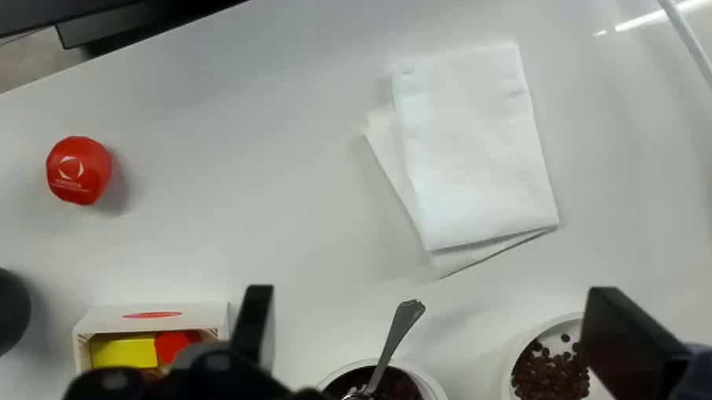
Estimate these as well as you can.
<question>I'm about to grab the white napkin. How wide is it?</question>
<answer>~15.1 cm</answer>
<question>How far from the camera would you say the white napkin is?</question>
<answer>~54.5 cm</answer>
